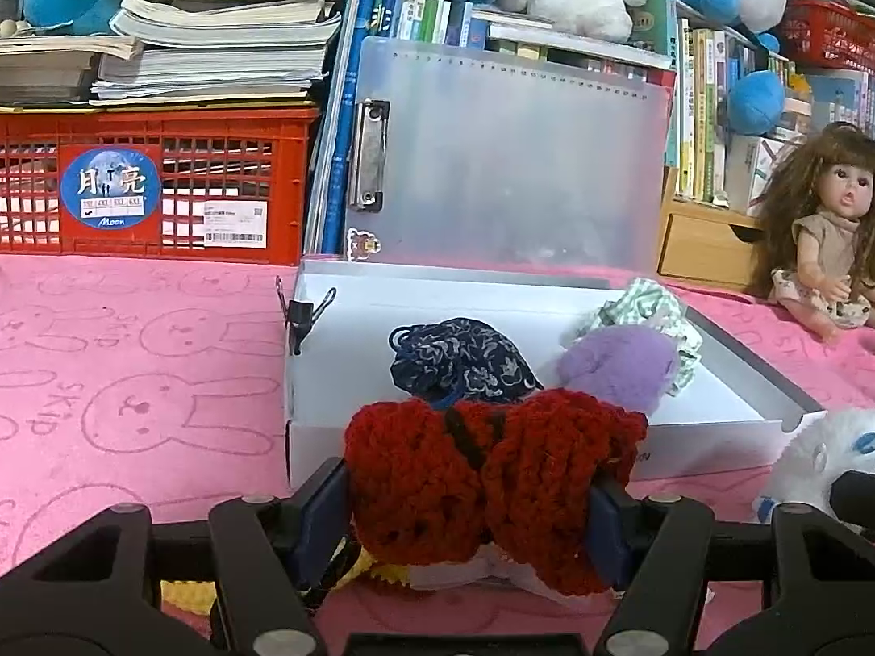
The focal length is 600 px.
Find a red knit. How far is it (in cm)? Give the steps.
Location: (419, 503)
Edges: (345, 453), (586, 496)
Size in the image = √((586 - 345)² + (496 - 453)²) = 245 px
True size ≈ 5.8 cm
Distance from the camera = focal length · true size / size in the image = 600 · 5.8 / 245 = 14.2 cm
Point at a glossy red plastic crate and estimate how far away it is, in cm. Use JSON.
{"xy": [39, 182], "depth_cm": 46.0}
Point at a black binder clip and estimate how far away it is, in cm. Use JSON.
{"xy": [298, 314], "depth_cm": 34.0}
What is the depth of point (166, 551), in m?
0.085
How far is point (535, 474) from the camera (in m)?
0.132
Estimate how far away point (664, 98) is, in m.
0.577
